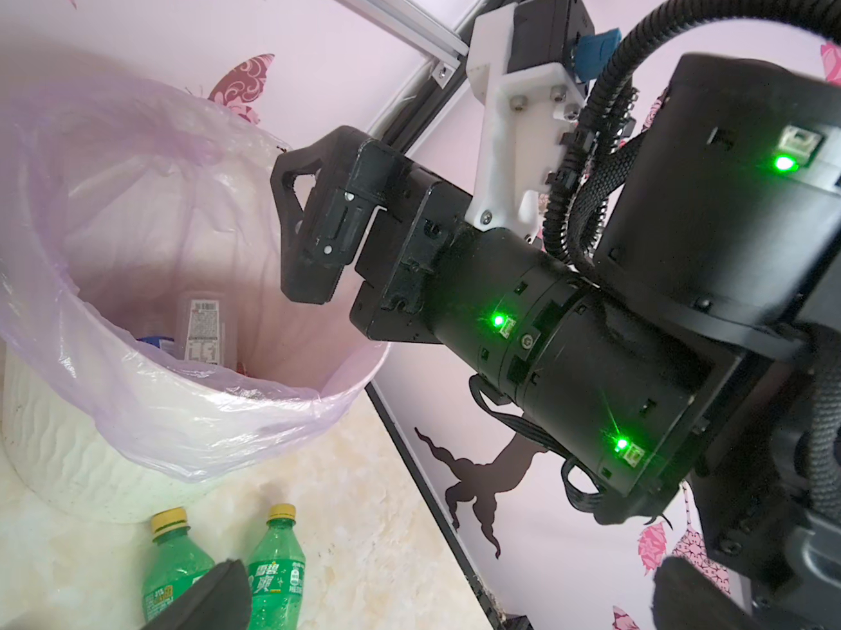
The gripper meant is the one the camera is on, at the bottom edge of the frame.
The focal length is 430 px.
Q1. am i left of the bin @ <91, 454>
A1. Nope.

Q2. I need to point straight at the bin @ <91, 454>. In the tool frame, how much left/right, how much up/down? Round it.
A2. 26 cm to the left and 12 cm down.

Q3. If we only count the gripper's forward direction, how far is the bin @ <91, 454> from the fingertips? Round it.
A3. 19 cm.

